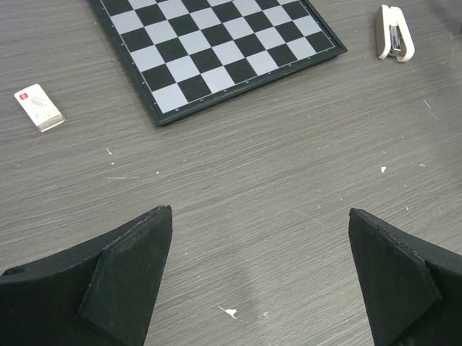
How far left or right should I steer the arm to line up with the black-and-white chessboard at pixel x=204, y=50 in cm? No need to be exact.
left by 8 cm
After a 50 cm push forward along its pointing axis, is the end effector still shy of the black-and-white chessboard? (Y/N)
N
